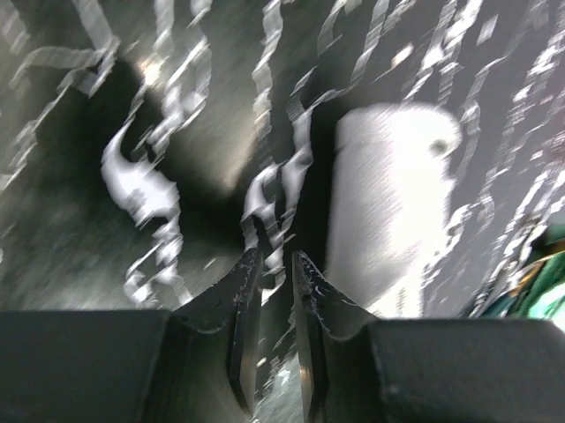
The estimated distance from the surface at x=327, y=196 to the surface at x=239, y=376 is 0.101 m.
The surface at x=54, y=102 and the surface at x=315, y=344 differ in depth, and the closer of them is the surface at x=315, y=344.
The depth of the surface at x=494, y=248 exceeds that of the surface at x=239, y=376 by 0.226 m.
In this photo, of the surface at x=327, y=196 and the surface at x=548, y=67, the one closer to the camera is the surface at x=327, y=196.
